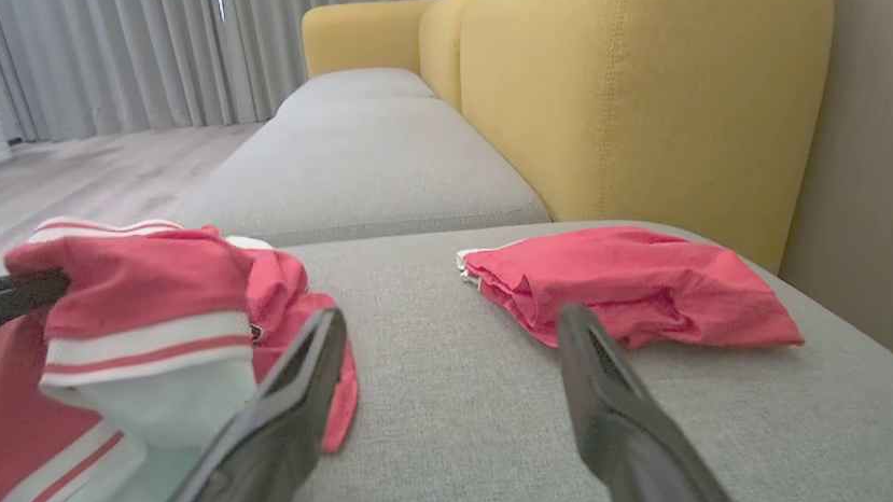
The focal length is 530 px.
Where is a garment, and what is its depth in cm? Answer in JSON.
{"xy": [665, 287], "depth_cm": 31.0}
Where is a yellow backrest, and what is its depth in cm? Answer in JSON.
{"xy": [645, 41], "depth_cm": 60.8}
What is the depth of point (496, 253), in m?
0.40
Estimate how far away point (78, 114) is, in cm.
346.9
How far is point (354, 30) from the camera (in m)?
2.69
